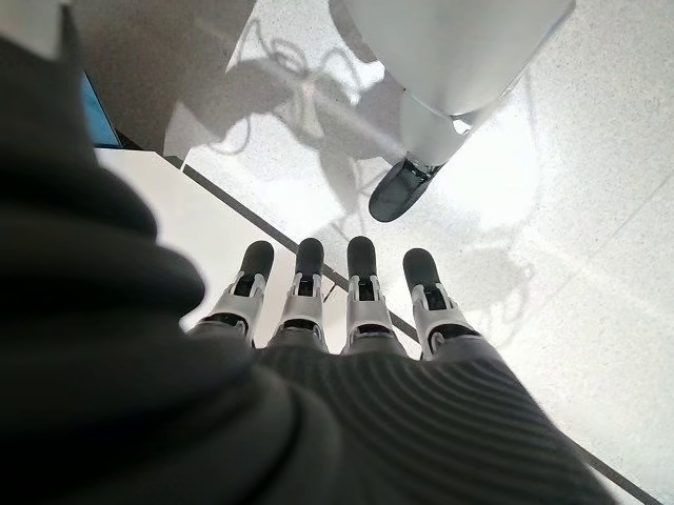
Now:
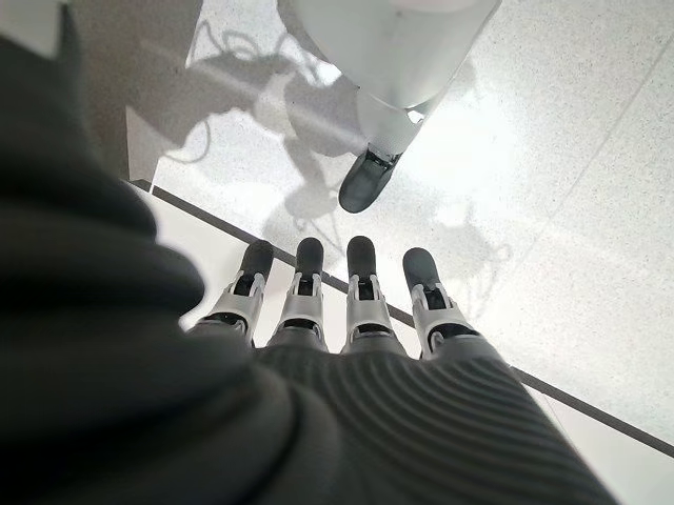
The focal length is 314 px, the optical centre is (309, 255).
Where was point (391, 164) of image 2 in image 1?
[428, 176]
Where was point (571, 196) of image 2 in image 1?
[616, 238]
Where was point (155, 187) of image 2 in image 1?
[186, 166]
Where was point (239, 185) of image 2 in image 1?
[269, 176]
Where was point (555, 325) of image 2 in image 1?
[576, 371]
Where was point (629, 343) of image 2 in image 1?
[651, 402]
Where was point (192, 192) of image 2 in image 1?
[222, 176]
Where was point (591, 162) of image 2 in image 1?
[643, 205]
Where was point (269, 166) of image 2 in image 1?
[302, 161]
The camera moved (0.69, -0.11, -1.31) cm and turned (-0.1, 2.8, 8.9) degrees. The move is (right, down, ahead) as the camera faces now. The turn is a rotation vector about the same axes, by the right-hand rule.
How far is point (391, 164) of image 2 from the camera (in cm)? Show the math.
In image 1: (428, 176)
Lens distortion: small
Corrected for the turn = (428, 176) rotated by (0.1, -2.8, -8.9) degrees = (397, 161)
Disparity in x = 397 − 391 = 6 px, too small to triangulate
Depth by eye ≈ 48.8 cm
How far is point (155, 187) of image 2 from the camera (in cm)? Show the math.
In image 1: (186, 166)
Lens distortion: small
Corrected for the turn = (186, 166) rotated by (0.1, -2.8, -8.9) degrees = (155, 185)
Disparity in y = 185 − 187 = -2 px, too small to triangulate
Depth by eye ≈ 59.9 cm
